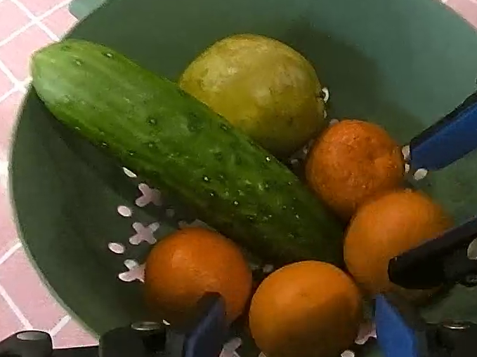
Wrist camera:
(1) I'd like to know which is nearer the camera: the green bowl seen at x=396, y=59 or the cucumber seen at x=123, y=107. Reply in plain English.
Solution: Depth-wise, of the green bowl seen at x=396, y=59 and the cucumber seen at x=123, y=107, the nearer is the cucumber.
(2) I'm about to grab the cucumber seen at x=123, y=107. How wide is it? (Unit: inches) Reply in plain English.
Solution: Side to side, the width of the cucumber seen at x=123, y=107 is about 1.3 inches.
